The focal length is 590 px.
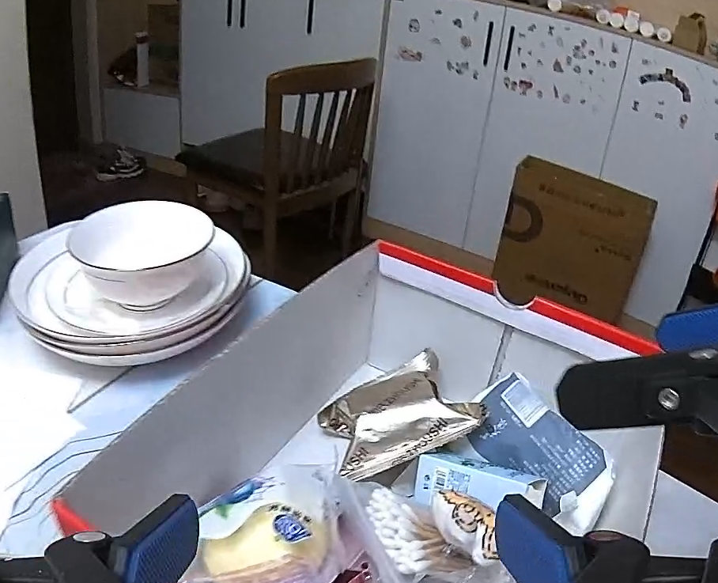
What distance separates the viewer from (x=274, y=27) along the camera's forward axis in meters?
2.129

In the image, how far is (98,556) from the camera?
8.9 centimetres

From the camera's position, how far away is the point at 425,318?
0.414 metres

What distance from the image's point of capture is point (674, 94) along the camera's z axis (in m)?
1.519

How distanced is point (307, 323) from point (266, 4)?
2.118 meters

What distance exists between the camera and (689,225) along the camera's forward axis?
1.626 meters

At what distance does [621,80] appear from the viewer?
159.5 centimetres

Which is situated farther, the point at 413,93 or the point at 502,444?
the point at 413,93

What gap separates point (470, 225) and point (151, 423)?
191.5cm

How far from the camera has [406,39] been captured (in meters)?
1.900

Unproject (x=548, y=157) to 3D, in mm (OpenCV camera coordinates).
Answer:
(606, -443, 1816)

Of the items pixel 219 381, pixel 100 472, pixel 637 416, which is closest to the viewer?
pixel 637 416

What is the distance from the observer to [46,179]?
2600mm

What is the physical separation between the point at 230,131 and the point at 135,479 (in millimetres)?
2392

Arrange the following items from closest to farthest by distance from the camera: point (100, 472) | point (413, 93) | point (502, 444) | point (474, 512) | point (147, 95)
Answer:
point (100, 472), point (474, 512), point (502, 444), point (413, 93), point (147, 95)

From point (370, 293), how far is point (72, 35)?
301.6 centimetres

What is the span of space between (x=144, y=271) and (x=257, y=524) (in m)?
0.230

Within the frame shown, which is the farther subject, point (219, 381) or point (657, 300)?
point (657, 300)

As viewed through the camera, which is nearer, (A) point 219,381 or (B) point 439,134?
(A) point 219,381

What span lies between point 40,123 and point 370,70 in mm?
2026

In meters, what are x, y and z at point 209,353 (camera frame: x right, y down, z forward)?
(-0.117, 0.047, 0.455)

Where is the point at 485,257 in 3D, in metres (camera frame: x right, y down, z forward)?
(0.450, -0.127, 2.095)

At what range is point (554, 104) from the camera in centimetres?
173.8
